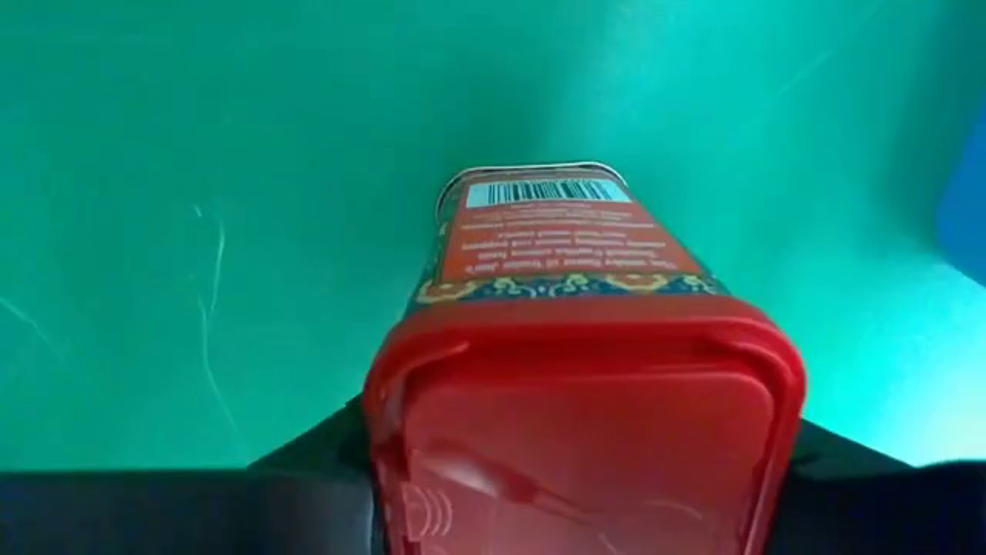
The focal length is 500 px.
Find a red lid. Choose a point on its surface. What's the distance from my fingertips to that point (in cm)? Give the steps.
Where the fingertips would meet: at (549, 365), depth ≈ 10.9 cm
Red lid: at (583, 418), depth ≈ 5.4 cm
Ahead = object depth - fingertip depth = 5.4 - 10.9 = -5.5 cm
Right of the fingertips ≈ -0.2 cm
Down from the fingertips ≈ -0.4 cm
Straight-line distance = √(ahead² + right² + down²) = √((-5.5)² + (-0.2)² + (-0.4)²) = 5.5 cm
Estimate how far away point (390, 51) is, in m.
0.109
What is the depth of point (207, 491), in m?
0.034
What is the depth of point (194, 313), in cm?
13.2
